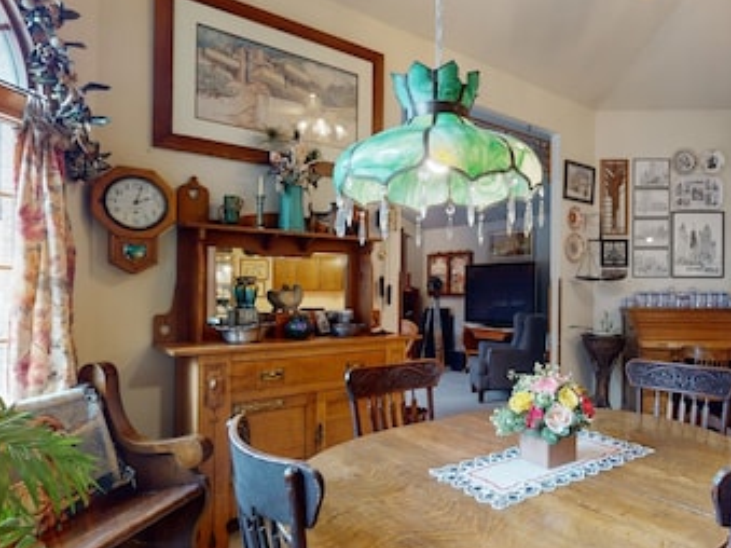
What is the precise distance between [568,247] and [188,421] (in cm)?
342

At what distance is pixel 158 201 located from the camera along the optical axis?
287 centimetres

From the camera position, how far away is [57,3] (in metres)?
2.63

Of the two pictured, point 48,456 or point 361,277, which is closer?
point 48,456

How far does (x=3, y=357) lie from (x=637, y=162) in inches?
189

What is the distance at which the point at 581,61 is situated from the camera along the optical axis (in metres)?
4.15

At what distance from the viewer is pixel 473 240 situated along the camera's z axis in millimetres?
8391

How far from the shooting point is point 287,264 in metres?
3.24

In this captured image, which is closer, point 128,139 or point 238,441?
point 238,441

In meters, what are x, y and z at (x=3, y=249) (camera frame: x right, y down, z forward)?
(-1.46, -0.09, 2.65)

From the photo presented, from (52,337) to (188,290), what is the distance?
61 centimetres

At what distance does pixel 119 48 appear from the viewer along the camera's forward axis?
115 inches

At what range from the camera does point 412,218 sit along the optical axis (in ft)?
29.9

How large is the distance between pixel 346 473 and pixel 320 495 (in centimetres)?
61

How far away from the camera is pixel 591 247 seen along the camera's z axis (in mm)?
4672

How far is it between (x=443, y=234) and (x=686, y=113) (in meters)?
4.96

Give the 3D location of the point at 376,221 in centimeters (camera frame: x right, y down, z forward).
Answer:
(12, -36, 362)

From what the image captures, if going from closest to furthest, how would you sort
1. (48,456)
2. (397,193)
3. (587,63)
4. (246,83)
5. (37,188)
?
1. (48,456)
2. (397,193)
3. (37,188)
4. (246,83)
5. (587,63)

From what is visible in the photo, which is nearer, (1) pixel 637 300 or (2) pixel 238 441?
(2) pixel 238 441

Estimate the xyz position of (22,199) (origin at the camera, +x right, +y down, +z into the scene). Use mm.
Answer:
(-1309, -289, 2498)

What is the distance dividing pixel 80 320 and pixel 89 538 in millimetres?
1062

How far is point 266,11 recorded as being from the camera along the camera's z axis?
127 inches

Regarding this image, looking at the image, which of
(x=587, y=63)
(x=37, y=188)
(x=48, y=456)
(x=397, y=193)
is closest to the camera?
(x=48, y=456)
